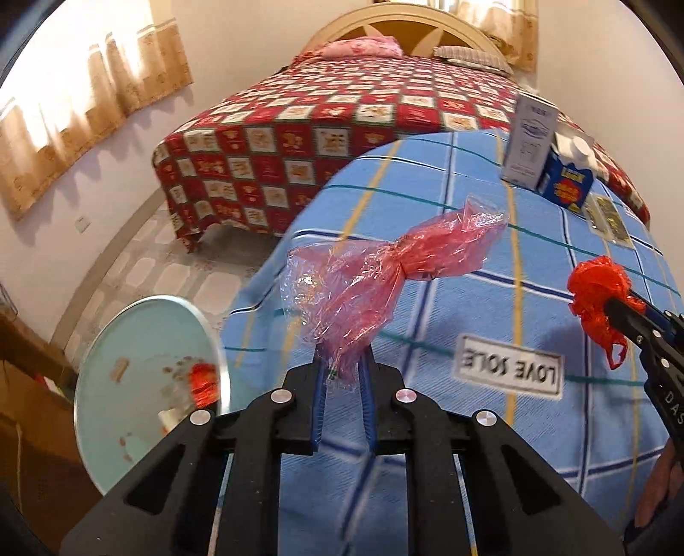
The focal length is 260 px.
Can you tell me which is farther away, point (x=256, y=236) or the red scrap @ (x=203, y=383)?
Point (x=256, y=236)
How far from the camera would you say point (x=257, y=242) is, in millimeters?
1105 millimeters
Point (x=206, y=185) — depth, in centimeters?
77.6 centimeters
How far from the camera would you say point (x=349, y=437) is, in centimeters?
12.8 centimeters
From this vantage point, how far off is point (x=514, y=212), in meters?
0.242 meters
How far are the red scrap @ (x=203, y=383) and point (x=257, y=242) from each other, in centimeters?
90.0 centimeters
